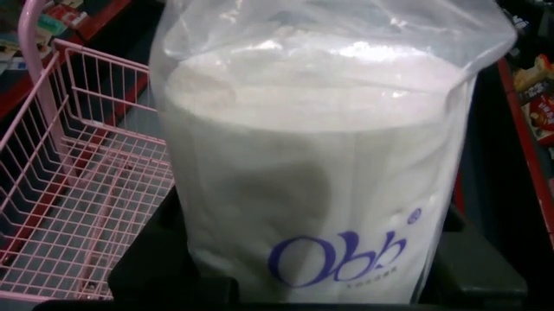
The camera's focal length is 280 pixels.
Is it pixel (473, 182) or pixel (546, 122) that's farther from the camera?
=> Pixel (473, 182)
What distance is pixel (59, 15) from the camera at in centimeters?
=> 92.6 centimetres
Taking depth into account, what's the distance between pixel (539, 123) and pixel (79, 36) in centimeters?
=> 164.8 centimetres
